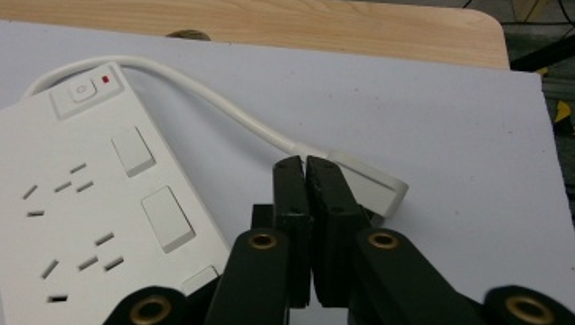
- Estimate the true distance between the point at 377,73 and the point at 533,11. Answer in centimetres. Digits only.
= 132.3
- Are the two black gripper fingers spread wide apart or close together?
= They are close together.
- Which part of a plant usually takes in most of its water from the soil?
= The roots
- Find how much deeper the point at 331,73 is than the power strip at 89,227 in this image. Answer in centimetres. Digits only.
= 8.2
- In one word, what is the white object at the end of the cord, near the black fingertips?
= Plug
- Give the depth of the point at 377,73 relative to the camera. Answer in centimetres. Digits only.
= 22.4
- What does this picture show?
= A black gripper reaches over a pale tabletop toward a white plug, with a white power strip and its cord lying to the left.
